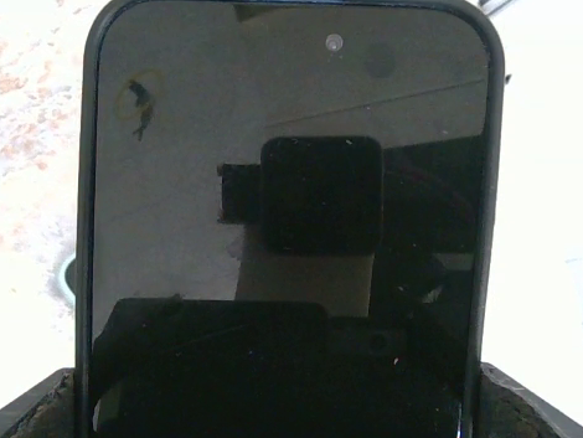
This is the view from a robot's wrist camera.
1. How far away from the viewer does the surface at (x=321, y=276) sit? Give it in centimetres.
8.8 cm.
2. How far away does the surface at (x=436, y=271) sit from the point where this was shot? Give it in centimetres.
8.9 cm.
3. Guess how far the surface at (x=356, y=246) is from the lens. Give it in centimetres.
8.8 cm.
